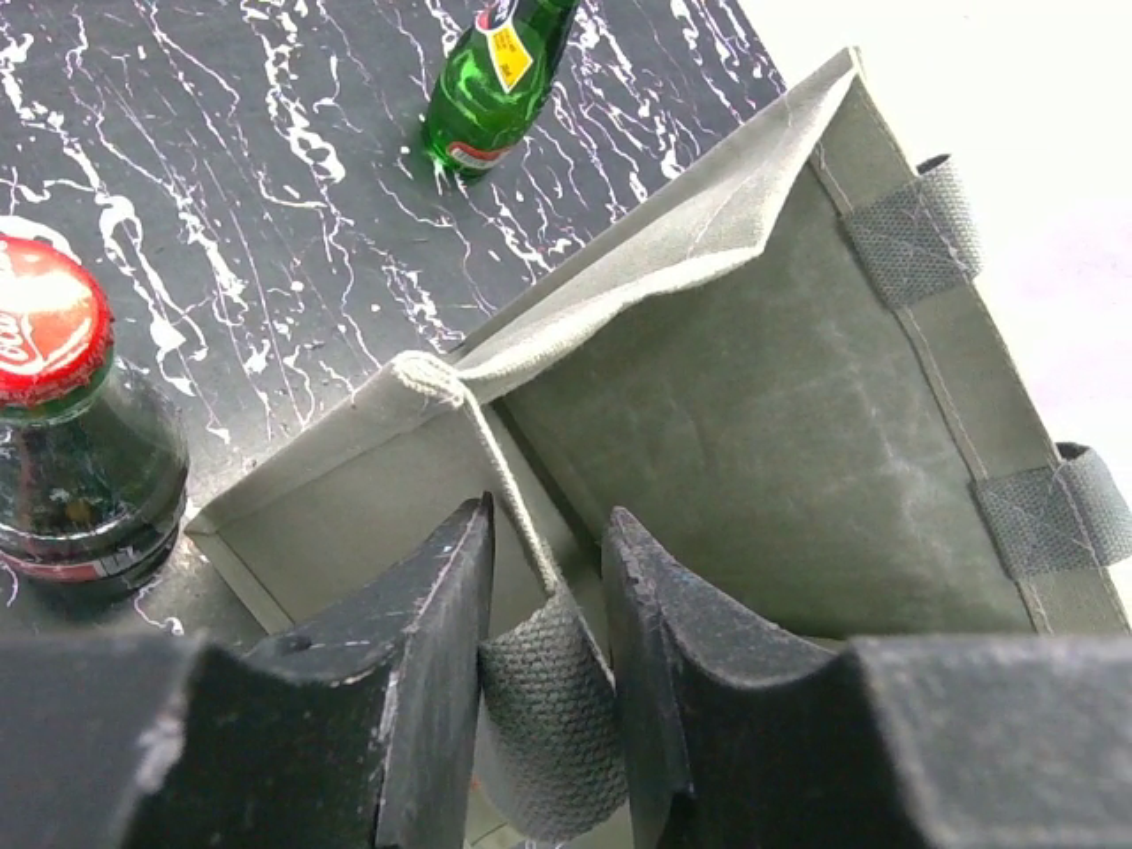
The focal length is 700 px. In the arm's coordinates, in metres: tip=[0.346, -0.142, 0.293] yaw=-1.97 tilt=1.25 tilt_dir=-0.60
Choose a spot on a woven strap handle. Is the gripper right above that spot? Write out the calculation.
Woven strap handle: at (549, 706)
Going straight down, the gripper lands at: (290, 600)
Gap right in the picture ≈ -0.005 m (as if seen from straight overhead; perspective puts the point's pixel right of the landing spot)
Gap up in the picture ≈ -0.037 m
Picture right, in the arm's axes = (cos(yaw), sin(yaw)) = (cos(-1.97), sin(-1.97)) = (-0.389, -0.921)
Picture up, in the arm's axes = (-sin(yaw), cos(yaw)) = (0.921, -0.389)
Move = gap right × picture right + gap up × picture up = -0.005 × (-0.389, -0.921) + (-0.037) × (0.921, -0.389) = (-0.032, 0.019) m
New position = tip + move = (0.346, -0.142) + (-0.032, 0.019) = (0.314, -0.123) m
Length of the move = √((-0.032)² + 0.019²) = 0.037 m
Lined up (within 0.02 m)? 0.037 ≥ 0.02, so no
